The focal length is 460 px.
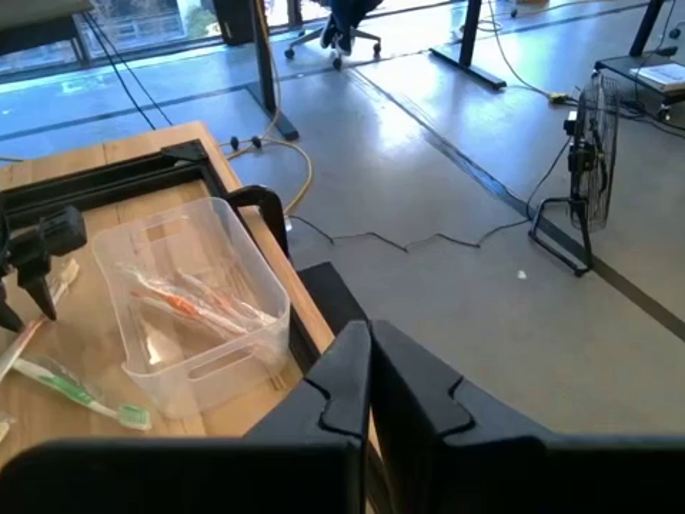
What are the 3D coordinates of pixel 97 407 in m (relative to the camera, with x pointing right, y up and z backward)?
(-0.212, -0.130, -0.391)

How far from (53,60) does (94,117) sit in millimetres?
1044

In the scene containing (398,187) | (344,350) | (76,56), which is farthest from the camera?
(76,56)

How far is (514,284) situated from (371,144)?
1.12 m

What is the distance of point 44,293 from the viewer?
44.1 cm

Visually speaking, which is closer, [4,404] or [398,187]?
[4,404]

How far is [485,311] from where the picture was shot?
1585 mm

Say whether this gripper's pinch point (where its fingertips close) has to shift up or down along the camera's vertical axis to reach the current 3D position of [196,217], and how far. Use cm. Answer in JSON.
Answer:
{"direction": "up", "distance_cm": 6.5}

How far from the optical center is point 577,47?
11.272 ft

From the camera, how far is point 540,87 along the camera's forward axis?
2.92 m

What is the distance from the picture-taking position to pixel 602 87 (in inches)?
62.26

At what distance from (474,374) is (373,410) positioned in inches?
55.41

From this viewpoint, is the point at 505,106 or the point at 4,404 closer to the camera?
the point at 4,404

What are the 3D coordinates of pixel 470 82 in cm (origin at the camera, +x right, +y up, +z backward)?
(83.2, 114.1, -302.6)

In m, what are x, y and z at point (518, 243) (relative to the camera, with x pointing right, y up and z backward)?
(0.698, 0.054, -1.848)

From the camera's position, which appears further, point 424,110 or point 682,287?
point 424,110

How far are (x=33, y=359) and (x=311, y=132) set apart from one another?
2257 millimetres

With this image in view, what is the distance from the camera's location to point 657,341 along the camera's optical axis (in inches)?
58.73

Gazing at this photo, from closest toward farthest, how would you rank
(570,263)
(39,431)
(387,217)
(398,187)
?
1. (39,431)
2. (570,263)
3. (387,217)
4. (398,187)

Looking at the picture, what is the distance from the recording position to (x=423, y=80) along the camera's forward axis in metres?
3.06

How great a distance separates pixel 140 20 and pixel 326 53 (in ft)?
4.66

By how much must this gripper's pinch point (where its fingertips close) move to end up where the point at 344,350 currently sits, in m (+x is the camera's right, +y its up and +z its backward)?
(-0.007, 0.001, 0.023)

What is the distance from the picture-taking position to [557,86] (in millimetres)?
2932

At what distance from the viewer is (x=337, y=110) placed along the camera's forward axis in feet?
8.98

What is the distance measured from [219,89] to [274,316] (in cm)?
289.8

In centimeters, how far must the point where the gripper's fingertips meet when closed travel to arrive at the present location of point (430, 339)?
143.7

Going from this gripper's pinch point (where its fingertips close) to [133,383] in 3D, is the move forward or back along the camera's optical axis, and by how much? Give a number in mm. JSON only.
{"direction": "forward", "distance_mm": 304}
